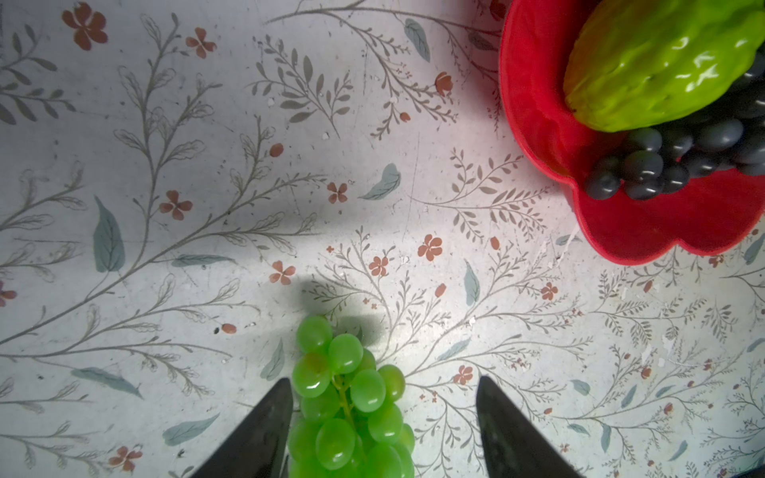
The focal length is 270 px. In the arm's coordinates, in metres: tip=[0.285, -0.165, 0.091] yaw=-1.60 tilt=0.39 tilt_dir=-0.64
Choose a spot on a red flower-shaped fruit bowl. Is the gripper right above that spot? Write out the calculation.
Red flower-shaped fruit bowl: at (561, 143)
Spot straight below the gripper: (350, 306)
Error right in the image ~ 0.145 m
Error up in the image ~ 0.097 m
Image right, in the arm's axes = (cos(yaw), sin(yaw)) = (cos(-1.60), sin(-1.60)) = (-0.029, -1.000)
Image up, in the arm's axes = (-sin(yaw), cos(yaw)) = (1.000, -0.029)
Move = error right * image right + error up * image up = 0.145 * (-0.029, -1.000) + 0.097 * (1.000, -0.029) = (0.093, -0.148) m
New position = tip + move = (0.285, -0.165) + (0.093, -0.148) = (0.378, -0.313) m
Distance to move = sqrt(0.093**2 + (-0.148)**2) = 0.175 m
Lined up (within 0.02 m)? 0.175 >= 0.02, so no
